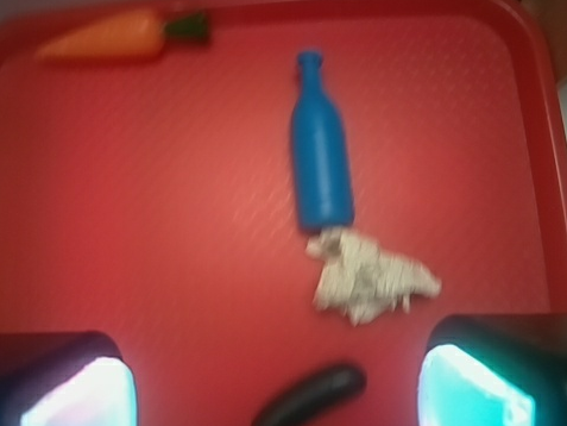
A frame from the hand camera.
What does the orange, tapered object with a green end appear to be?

A toy carrot

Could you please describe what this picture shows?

The picture shows a red tray holding a blue bottle-shaped object, a toy carrot, a crumpled off-white item and a dark elongated object, with the gripper's brightly lit fingertips visible at the lower corners.

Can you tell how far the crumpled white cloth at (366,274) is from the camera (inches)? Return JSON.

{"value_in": 9.2}

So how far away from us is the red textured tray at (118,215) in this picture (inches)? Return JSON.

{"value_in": 10.2}

